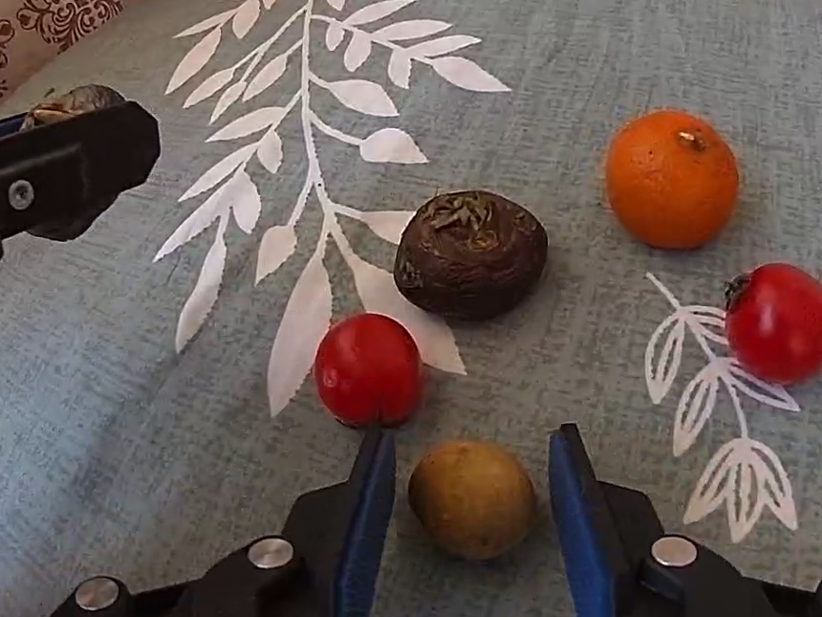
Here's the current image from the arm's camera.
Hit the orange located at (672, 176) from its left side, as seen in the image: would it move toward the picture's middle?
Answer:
no
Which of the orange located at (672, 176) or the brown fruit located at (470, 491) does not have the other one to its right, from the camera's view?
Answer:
the orange
